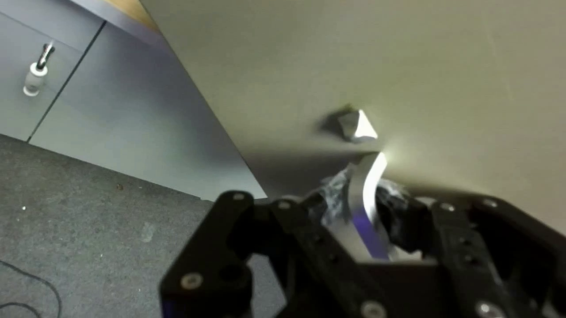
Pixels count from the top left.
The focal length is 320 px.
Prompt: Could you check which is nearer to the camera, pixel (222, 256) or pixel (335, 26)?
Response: pixel (222, 256)

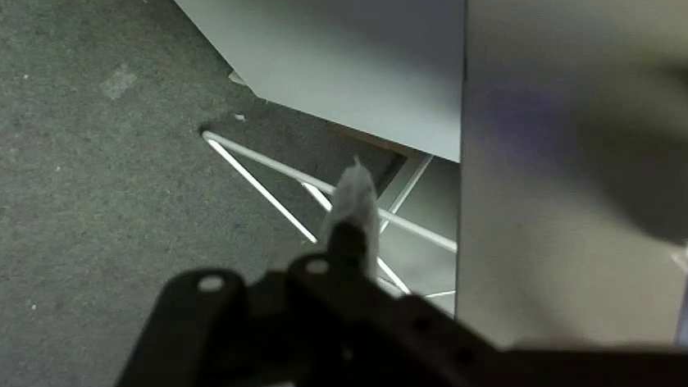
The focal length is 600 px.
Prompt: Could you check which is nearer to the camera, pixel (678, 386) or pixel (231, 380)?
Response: pixel (678, 386)

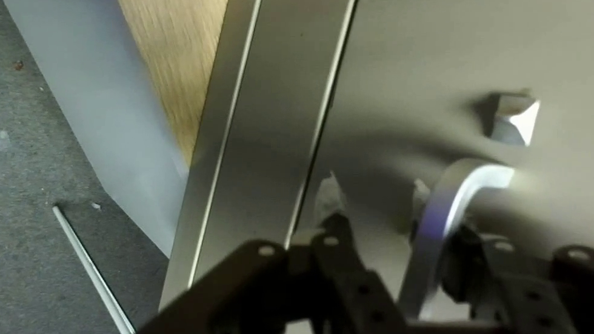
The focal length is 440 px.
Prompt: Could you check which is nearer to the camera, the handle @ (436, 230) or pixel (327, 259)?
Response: pixel (327, 259)

